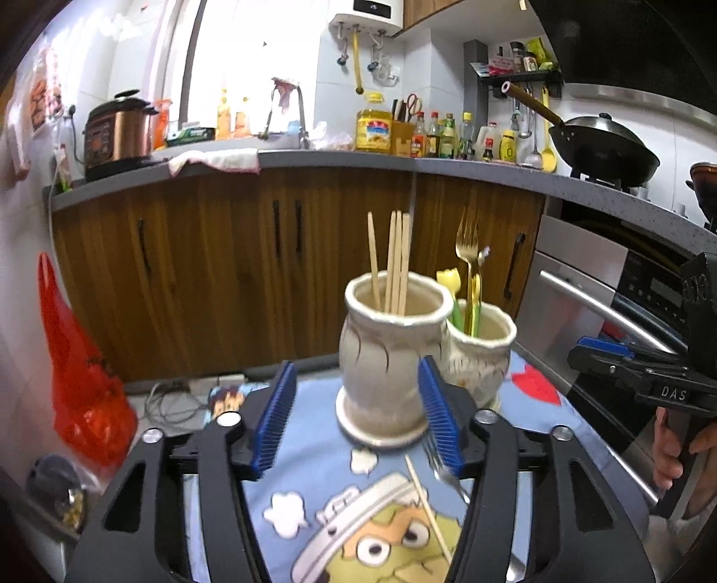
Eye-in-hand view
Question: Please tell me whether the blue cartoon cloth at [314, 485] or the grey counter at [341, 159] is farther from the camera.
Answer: The grey counter.

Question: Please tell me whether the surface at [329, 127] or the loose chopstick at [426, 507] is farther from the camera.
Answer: The surface at [329, 127].

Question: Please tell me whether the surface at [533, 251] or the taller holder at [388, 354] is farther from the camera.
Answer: The surface at [533, 251].

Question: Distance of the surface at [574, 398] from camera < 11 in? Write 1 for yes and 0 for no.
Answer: 0

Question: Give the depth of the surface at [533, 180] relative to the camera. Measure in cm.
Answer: About 41.5 cm.

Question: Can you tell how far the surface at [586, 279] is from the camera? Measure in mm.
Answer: About 371 mm.

